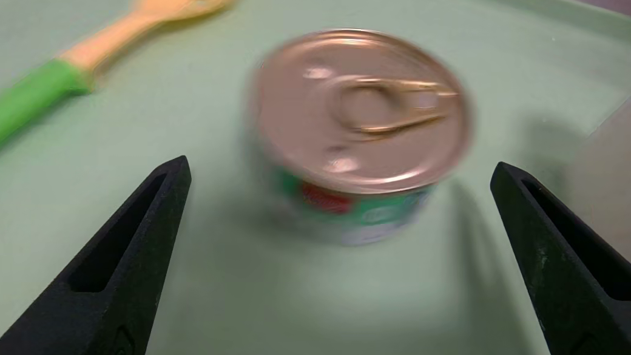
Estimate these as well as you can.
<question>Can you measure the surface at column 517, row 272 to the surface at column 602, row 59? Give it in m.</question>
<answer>0.098 m</answer>
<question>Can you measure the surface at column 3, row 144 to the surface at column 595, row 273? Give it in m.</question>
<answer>0.151 m</answer>
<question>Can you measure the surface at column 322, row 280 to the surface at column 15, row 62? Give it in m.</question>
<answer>0.116 m</answer>
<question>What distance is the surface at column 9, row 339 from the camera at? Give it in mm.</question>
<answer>61 mm</answer>
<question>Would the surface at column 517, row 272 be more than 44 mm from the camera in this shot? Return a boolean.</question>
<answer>true</answer>
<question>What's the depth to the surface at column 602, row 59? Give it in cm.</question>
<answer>14.7 cm</answer>
